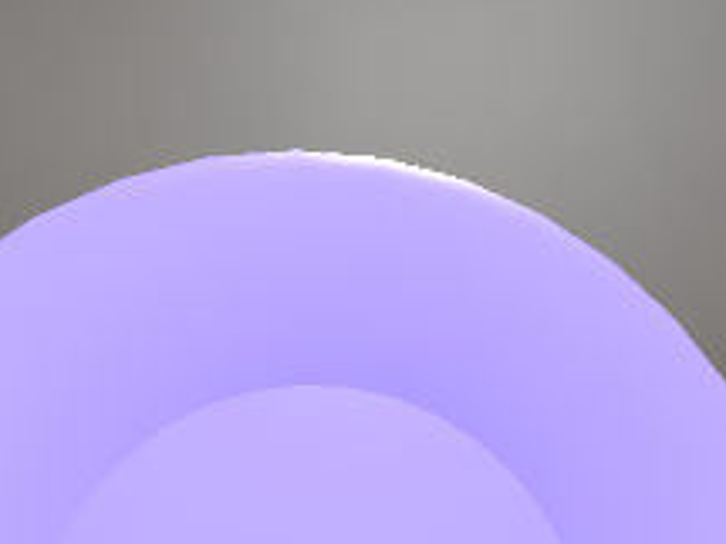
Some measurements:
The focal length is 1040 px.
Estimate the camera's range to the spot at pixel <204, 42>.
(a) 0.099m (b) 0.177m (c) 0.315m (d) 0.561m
b
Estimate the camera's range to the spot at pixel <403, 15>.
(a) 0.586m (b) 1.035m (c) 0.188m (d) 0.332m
c
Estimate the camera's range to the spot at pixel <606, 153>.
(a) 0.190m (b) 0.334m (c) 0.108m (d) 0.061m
a
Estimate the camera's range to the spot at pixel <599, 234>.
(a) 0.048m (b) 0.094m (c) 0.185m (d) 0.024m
c
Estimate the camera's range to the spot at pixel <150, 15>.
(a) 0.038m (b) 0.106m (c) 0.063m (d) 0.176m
d
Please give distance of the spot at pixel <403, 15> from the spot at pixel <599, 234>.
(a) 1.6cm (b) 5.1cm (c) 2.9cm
b
